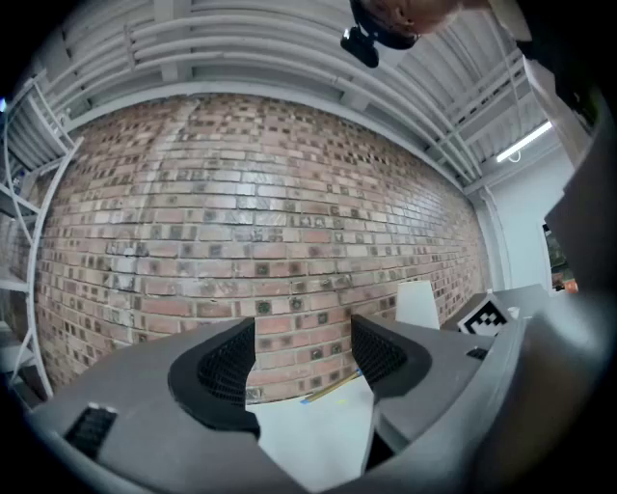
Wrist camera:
[INFO] lens-to-point at (266, 272) distance: 470 mm
[INFO] closer to viewer the point at (424, 221) vs the point at (176, 238): The point at (176, 238)
[INFO] camera-to-point at (271, 330) distance: 426 mm
[INFO] larger camera distance the point at (244, 272) or the point at (365, 355): The point at (244, 272)
